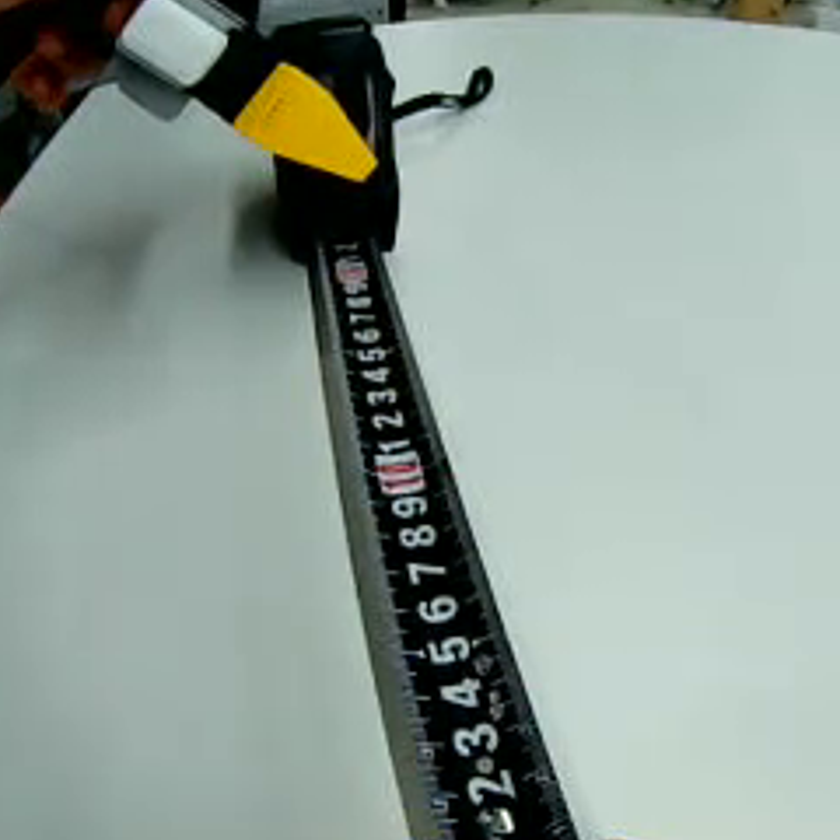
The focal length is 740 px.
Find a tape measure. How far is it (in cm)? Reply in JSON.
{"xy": [470, 761], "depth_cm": 12.2}
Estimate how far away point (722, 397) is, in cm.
21.2
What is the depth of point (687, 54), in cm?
49.0
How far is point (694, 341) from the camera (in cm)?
22.9
